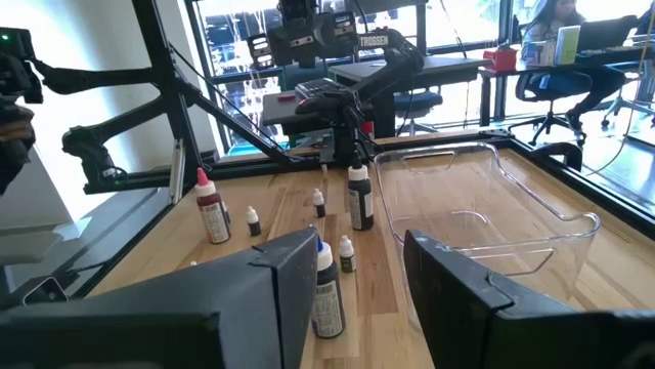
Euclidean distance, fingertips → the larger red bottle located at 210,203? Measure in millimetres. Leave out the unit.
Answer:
429
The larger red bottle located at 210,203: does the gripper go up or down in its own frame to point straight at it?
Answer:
down
